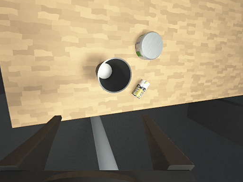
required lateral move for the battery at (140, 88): right
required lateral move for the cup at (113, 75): right
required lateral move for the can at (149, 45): right
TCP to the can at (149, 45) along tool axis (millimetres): 244
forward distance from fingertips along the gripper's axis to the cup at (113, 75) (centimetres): 19.8
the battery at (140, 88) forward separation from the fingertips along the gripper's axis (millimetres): 202
